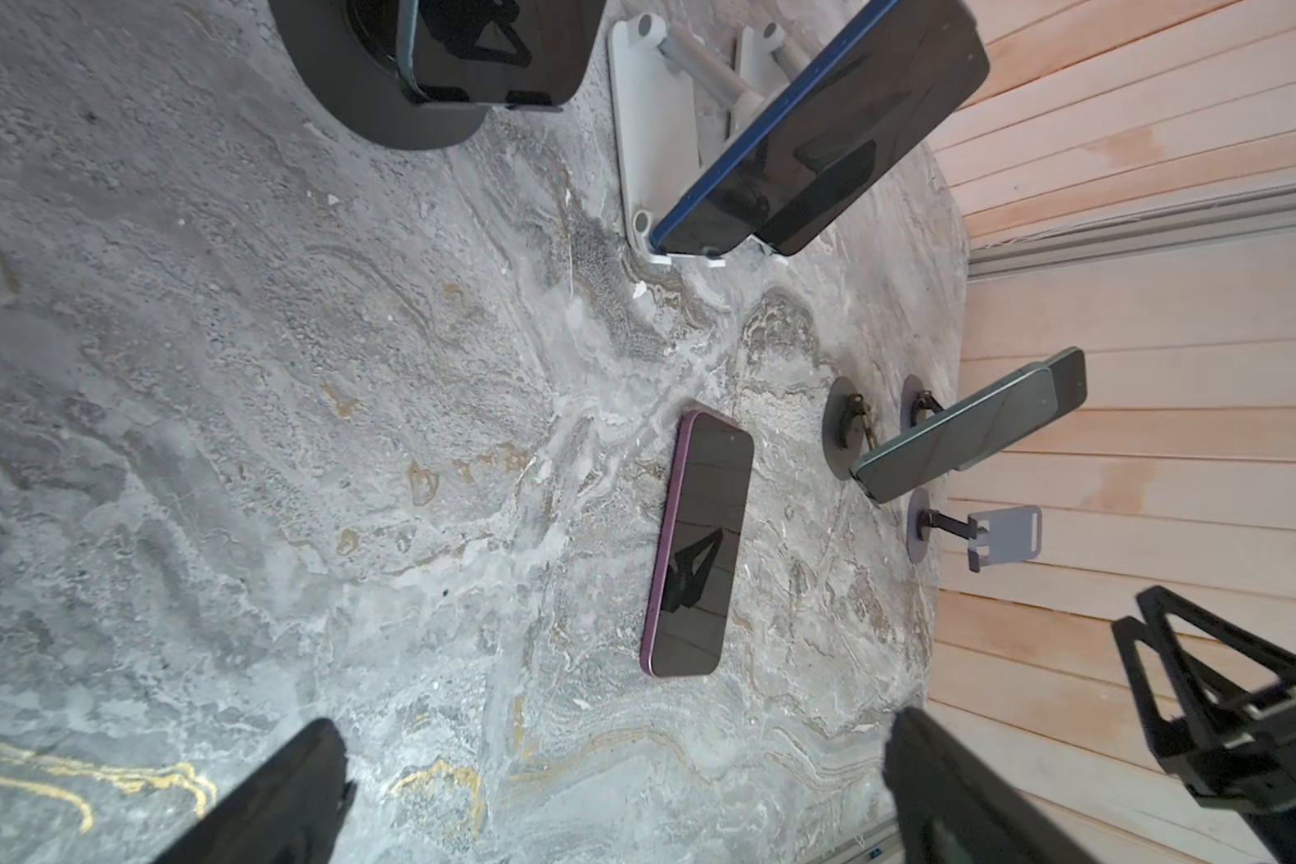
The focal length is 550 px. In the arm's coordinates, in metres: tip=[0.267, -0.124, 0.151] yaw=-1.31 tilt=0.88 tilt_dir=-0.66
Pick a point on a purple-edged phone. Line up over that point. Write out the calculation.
Purple-edged phone: pixel (715, 449)
Going straight down, the gripper lands at: (328, 590)
Gap right in the image ~ 0.217 m
Gap up in the image ~ 0.042 m
Image right, in the arm's axes = (cos(yaw), sin(yaw)) = (cos(-1.31), sin(-1.31)) = (0.258, -0.966)
Image up, in the arm's axes = (-sin(yaw), cos(yaw)) = (0.966, 0.258)
Move = gap right * image right + gap up * image up = 0.217 * (0.258, -0.966) + 0.042 * (0.966, 0.258) = (0.097, -0.199) m
Target = tip + move = (0.267, -0.124) + (0.097, -0.199) = (0.364, -0.323) m
Length of the move = sqrt(0.097**2 + (-0.199)**2) = 0.221 m
Lined up before moving (within 0.02 m)? 0.221 >= 0.02, so no
